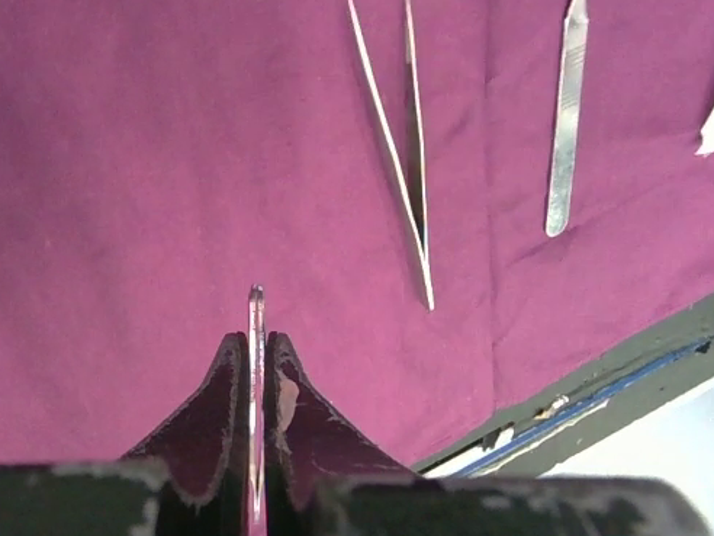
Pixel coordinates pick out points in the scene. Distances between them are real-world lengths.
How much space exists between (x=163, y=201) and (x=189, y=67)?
40 millimetres

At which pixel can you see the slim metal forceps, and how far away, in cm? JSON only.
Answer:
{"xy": [418, 195], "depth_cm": 22.4}

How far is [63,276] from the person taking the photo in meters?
0.178

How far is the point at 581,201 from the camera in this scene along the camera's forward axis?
0.903 ft

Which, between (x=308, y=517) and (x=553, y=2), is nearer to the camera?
(x=308, y=517)

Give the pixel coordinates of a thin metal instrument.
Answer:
[256,304]

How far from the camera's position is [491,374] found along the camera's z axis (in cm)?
31.5

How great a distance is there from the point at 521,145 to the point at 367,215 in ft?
0.211

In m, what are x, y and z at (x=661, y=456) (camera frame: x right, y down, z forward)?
(0.222, 0.140, 0.497)

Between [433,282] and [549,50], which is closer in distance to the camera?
[549,50]

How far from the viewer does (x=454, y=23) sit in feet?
0.639

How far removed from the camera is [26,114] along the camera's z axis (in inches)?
5.80

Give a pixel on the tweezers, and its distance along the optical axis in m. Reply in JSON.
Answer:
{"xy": [421, 137], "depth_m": 0.206}

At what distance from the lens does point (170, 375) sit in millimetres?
221

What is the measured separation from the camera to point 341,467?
7.6 cm

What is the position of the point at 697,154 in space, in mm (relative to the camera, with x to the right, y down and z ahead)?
(144, -49, 291)

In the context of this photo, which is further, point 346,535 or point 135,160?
point 135,160

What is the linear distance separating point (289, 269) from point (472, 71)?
88 millimetres

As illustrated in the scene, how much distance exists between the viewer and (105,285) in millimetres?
186

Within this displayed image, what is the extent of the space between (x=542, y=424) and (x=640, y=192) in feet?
0.501
